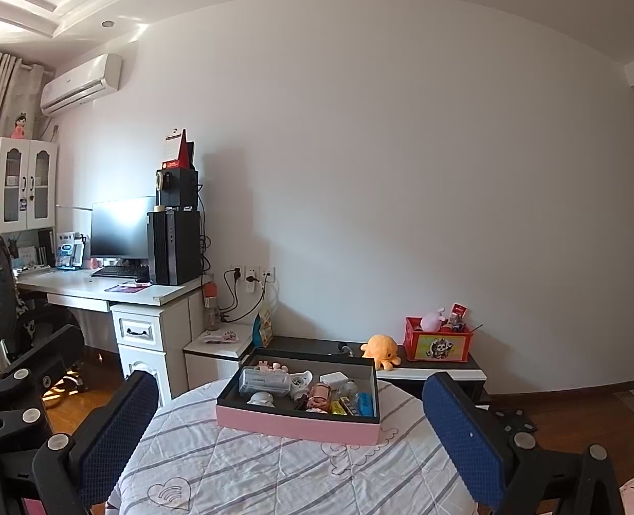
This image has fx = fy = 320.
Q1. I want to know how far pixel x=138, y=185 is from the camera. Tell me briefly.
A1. Roughly 1.78 m.

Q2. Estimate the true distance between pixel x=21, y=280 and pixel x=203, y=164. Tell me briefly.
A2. Somewhere around 1.48 m.

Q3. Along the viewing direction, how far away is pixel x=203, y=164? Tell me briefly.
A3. Depth: 1.72 m.

